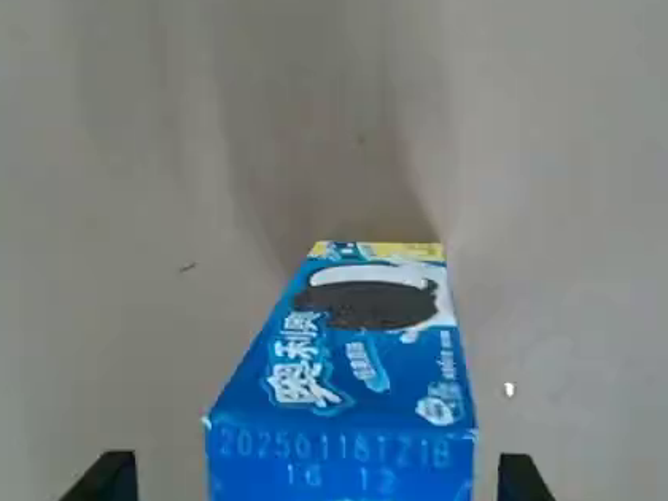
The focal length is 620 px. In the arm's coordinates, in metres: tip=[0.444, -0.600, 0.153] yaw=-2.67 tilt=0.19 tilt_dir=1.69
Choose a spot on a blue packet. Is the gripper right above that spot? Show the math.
Blue packet: at (342, 420)
Going straight down, the gripper lands at: (321, 463)
Error right in the image ≈ 0.008 m
Error up in the image ≈ 0.027 m
Image right, in the arm's axes = (cos(yaw), sin(yaw)) = (cos(-2.67), sin(-2.67)) = (-0.891, -0.454)
Image up, in the arm's axes = (-sin(yaw), cos(yaw)) = (0.454, -0.891)
Move = error right * image right + error up * image up = 0.008 * (-0.891, -0.454) + 0.027 * (0.454, -0.891) = (0.005, -0.028) m
New position = tip + move = (0.444, -0.600) + (0.005, -0.028) = (0.449, -0.628) m
Length of the move = sqrt(0.005^2 + (-0.028)^2) = 0.028 m
Lined up (within 0.02 m)? 0.028 >= 0.02, so no
